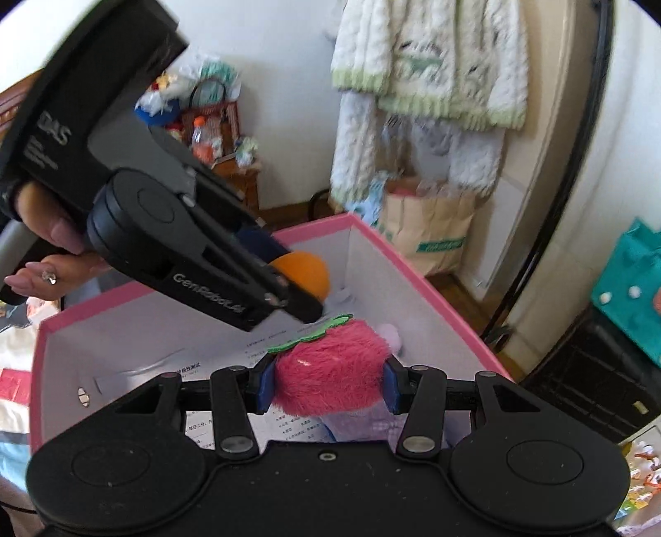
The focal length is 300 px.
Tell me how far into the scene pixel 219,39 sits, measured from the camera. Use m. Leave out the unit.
0.819
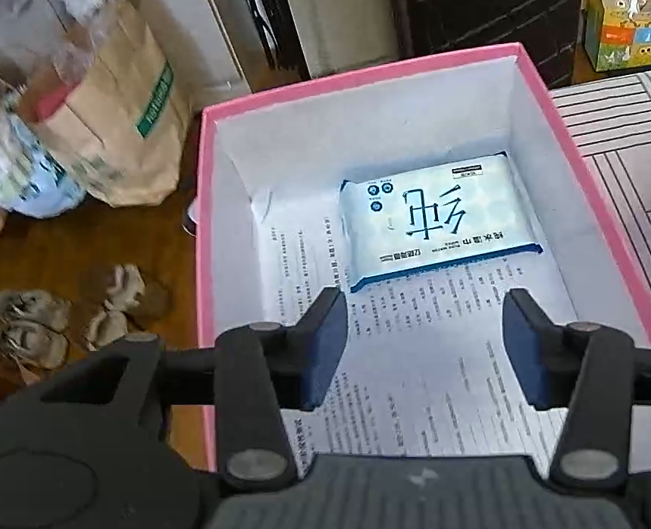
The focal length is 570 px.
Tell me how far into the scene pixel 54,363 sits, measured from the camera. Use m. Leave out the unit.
1.171
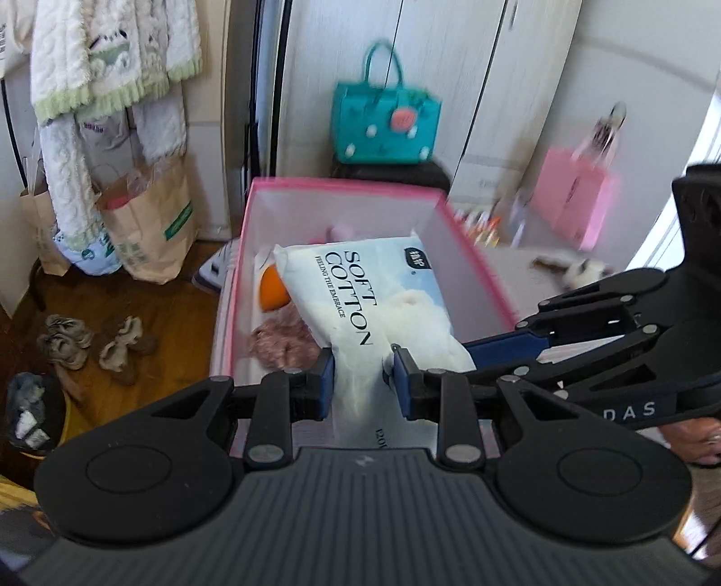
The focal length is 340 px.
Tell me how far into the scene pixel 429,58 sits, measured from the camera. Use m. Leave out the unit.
0.887
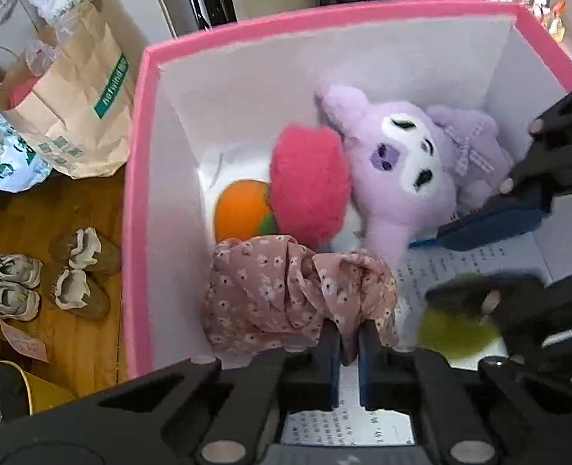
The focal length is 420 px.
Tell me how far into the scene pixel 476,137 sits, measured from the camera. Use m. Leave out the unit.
0.217
